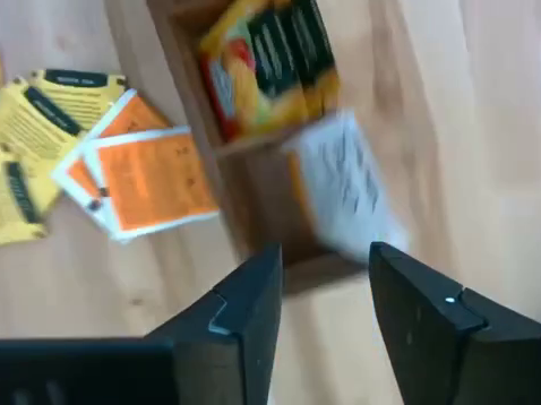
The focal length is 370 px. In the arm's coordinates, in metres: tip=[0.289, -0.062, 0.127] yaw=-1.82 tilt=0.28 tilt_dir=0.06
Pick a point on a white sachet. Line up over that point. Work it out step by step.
White sachet: pixel (342, 183)
Going straight down, the gripper lands at: (331, 223)
Error right in the image ≈ 0.004 m
Error up in the image ≈ 0.020 m
Image right, in the arm's axes = (cos(yaw), sin(yaw)) = (cos(-1.82), sin(-1.82)) = (-0.247, -0.969)
Image up, in the arm's axes = (-sin(yaw), cos(yaw)) = (0.969, -0.247)
Move = error right × image right + error up × image up = 0.004 × (-0.247, -0.969) + 0.020 × (0.969, -0.247) = (0.018, -0.009) m
New position = tip + move = (0.289, -0.062) + (0.018, -0.009) = (0.307, -0.071) m
Length of the move = √(0.018² + (-0.009)²) = 0.02012 m
Lined up before moving (within 0.02 m)? 0.02012 ≥ 0.02, so no
